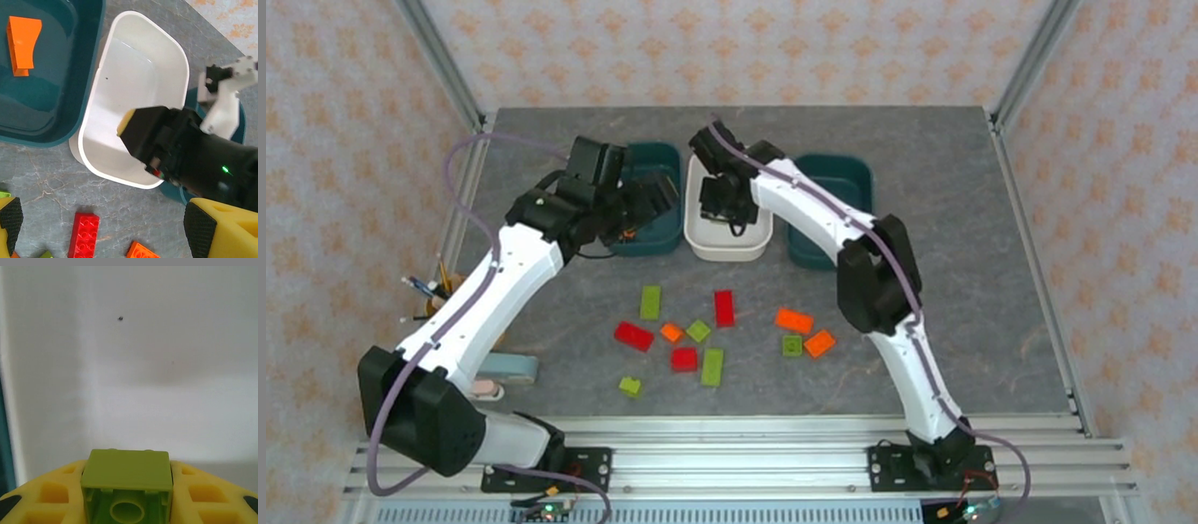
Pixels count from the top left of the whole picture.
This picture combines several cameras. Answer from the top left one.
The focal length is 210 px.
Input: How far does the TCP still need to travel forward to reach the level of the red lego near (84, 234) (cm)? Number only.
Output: 13
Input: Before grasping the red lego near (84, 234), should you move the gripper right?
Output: no
